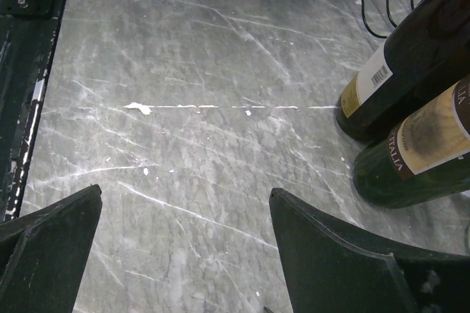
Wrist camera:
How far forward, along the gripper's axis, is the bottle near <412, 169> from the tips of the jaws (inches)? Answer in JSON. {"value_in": 2.5}
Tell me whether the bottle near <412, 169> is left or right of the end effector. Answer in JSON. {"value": "right"}
